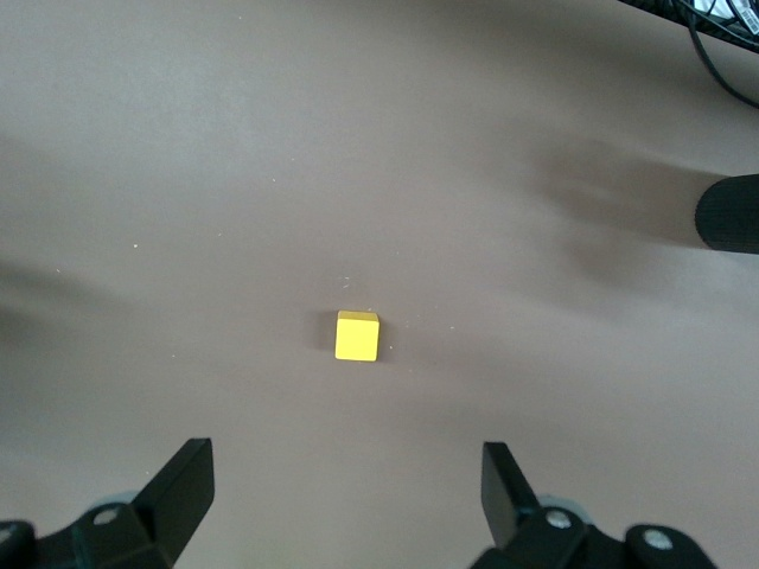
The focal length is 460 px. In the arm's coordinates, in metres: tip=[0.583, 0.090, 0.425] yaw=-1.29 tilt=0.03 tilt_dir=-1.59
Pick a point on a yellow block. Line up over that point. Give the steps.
Yellow block: at (357, 340)
Going straight down, the gripper lands at: (360, 291)
Error right in the image ~ -0.005 m
Error up in the image ~ -0.052 m
Image right, in the arm's axes = (cos(yaw), sin(yaw)) = (cos(-1.29), sin(-1.29)) = (0.277, -0.961)
Image up, in the arm's axes = (-sin(yaw), cos(yaw)) = (0.961, 0.277)
Move = error right * image right + error up * image up = -0.005 * (0.277, -0.961) + (-0.052) * (0.961, 0.277) = (-0.051, -0.010) m
Goal = tip + move = (0.583, 0.090) + (-0.051, -0.010) = (0.532, 0.080) m
Distance to move = sqrt((-0.051)**2 + (-0.010)**2) = 0.052 m
Already lined up (within 0.02 m)? 0.052 >= 0.02, so no
